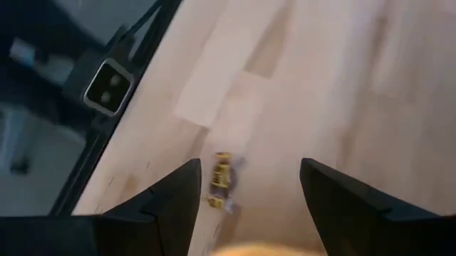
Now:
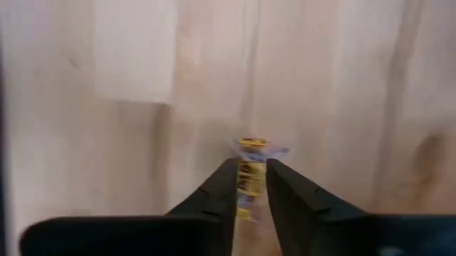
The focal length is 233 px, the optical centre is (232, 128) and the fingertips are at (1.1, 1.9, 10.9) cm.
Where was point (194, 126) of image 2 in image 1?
[218, 142]
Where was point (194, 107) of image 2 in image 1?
[221, 132]
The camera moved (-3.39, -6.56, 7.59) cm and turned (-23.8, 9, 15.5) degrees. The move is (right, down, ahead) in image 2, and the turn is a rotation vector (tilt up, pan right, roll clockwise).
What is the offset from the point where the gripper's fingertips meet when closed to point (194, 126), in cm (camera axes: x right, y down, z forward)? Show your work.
Match in image 1: (218, 142)
Lens distortion: small
Corrected for the turn = (218, 142) rotated by (23.8, -9, -15.5) degrees = (169, 51)
Parallax in y = 51 - 126 = -75 px
Pixels from centre = 51 - 128 = -77 px
Depth = (focal length · move down - pixels from centre · move ahead) / parallax = (233 · (-6.56) - (-77) · 7.59) / (-75) = (-1528.48 - (-584.43)) / (-75) = -944.05 / (-75) = 12.6 cm
Right of the camera = (x - centre x) · depth / focal length = (194 - 232) · 12.6 / 233 = -2.1 cm
Down from the camera = (y - centre y) · depth / focal length = (126 - 128) · 12.6 / 233 = -0.1 cm
From the fingertips = (right, down, depth) - fingertips = (-2.1, -0.1, 12.6) - (1.1, 1.9, 10.9) = (-3.2, -2.0, 1.7) cm
Between the fingers? no
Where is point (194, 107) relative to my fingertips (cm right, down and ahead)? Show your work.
Match in image 1: (221, 132)
Lens distortion: small
Corrected for the turn = (221, 132) rotated by (23.8, -9, -15.5) degrees = (169, 39)
Parallax in y = 39 - 107 = -68 px
Pixels from centre = 39 - 128 = -89 px
Depth = (focal length · move down - pixels from centre · move ahead) / parallax = (233 · (-6.56) - (-89) · 7.59) / (-68) = (-1528.48 - (-675.51)) / (-68) = -852.97 / (-68) = 12.5 cm
Right of the camera = (x - centre x) · depth / focal length = (194 - 232) · 12.5 / 233 = -2.0 cm
Down from the camera = (y - centre y) · depth / focal length = (107 - 128) · 12.5 / 233 = -1.1 cm
From the fingertips = (right, down, depth) - fingertips = (-2.0, -1.1, 12.5) - (1.1, 1.9, 10.9) = (-3.1, -3.0, 1.6) cm
Between the fingers? no
